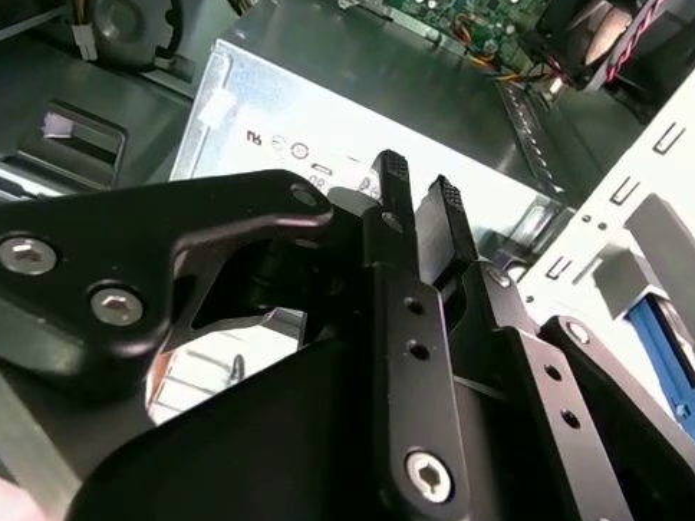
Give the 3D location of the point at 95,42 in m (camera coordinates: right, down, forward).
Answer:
(-0.149, -0.130, 0.336)

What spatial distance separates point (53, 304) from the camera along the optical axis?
0.218 feet

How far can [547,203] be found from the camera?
21.2 centimetres

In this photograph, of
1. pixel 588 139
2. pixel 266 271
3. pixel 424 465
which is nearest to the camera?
pixel 424 465

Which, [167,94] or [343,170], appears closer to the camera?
[343,170]

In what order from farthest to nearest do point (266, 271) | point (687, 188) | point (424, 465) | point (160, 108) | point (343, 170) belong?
point (687, 188), point (160, 108), point (343, 170), point (266, 271), point (424, 465)

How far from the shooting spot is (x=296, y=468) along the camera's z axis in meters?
0.068

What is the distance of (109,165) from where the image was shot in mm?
223

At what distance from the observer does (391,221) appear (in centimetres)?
12.2

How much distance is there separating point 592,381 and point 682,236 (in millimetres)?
281

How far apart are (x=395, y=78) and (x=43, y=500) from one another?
206mm

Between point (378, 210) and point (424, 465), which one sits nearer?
point (424, 465)

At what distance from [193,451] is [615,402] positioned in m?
0.076

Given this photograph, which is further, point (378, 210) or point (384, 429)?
point (378, 210)

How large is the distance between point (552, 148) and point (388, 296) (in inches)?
7.76

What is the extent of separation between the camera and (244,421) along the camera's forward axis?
7.1cm

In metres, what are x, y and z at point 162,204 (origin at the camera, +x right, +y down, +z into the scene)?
(-0.029, -0.009, 0.091)

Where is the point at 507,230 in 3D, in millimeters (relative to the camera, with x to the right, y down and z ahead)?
(63, -12, 220)

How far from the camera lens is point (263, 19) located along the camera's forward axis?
8.73 inches

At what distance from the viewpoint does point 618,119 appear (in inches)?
8.56

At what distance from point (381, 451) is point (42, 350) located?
0.040 metres

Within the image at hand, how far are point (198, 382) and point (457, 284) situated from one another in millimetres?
441

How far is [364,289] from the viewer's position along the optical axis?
98 mm
